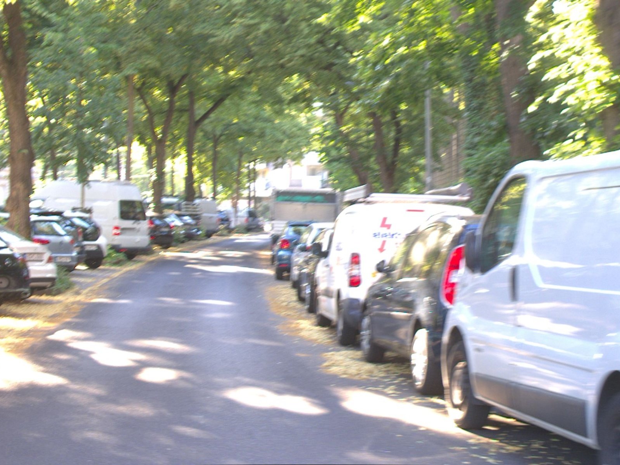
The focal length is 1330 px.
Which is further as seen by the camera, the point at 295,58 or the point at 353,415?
the point at 295,58

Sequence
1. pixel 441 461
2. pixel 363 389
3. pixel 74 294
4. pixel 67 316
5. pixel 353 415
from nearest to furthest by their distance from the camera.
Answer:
pixel 441 461, pixel 353 415, pixel 363 389, pixel 67 316, pixel 74 294

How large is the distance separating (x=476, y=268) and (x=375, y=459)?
153 cm

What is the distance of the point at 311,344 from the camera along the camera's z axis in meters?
17.1

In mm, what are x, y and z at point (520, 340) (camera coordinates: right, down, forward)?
(1370, 695, 8658)

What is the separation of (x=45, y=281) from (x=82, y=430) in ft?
43.7

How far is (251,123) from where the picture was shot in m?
71.2

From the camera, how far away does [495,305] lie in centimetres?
919

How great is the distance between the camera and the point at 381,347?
1408 centimetres

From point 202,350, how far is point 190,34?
30662mm

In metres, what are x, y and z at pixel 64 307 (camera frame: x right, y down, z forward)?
(-4.44, 1.34, 23.93)

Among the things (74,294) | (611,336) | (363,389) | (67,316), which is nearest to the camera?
(611,336)

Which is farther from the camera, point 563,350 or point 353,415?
point 353,415

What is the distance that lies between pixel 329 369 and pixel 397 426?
157 inches

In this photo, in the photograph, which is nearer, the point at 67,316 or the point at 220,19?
the point at 67,316

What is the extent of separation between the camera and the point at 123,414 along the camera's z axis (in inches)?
425

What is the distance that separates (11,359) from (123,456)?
21.3 ft

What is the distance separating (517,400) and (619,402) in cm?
155

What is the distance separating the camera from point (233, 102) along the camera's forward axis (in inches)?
2692

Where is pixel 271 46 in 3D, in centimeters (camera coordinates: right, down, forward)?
(-153, -727, 5224)

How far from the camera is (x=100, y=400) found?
11669 mm

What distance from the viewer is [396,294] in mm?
13406

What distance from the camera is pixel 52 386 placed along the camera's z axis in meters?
12.8
